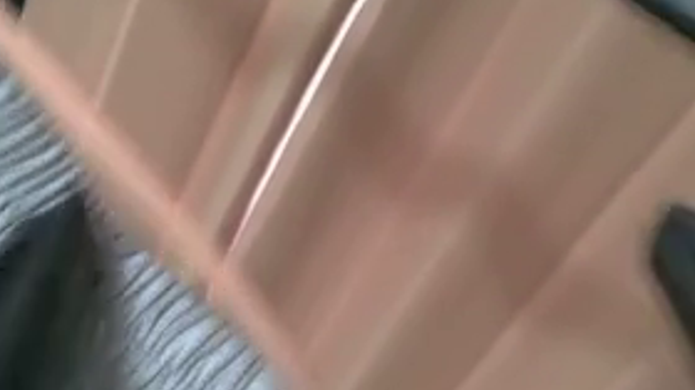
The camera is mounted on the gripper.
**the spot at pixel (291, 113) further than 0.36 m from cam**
Yes.

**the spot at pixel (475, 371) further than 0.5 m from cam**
Yes.

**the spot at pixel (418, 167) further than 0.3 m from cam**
Yes.

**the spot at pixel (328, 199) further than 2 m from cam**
No.

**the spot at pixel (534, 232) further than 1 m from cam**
No.

